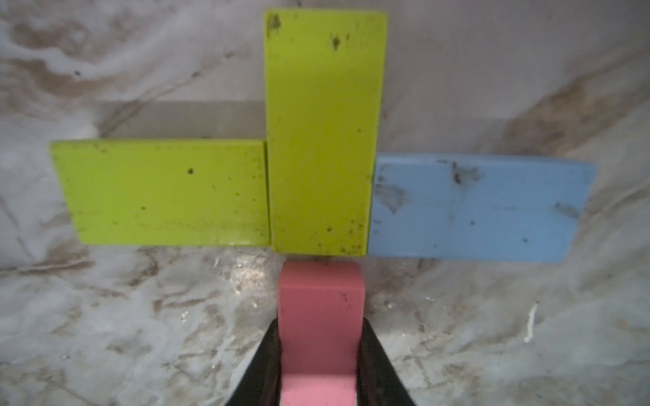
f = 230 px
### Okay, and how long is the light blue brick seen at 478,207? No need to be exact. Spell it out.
six centimetres

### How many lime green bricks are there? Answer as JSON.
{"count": 2}

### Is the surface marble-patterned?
Yes, the surface has a marble-like pattern.

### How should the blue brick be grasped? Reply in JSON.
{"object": "blue brick", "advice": "grip it across its two long sides, near the middle, without bumping the brick beside it"}

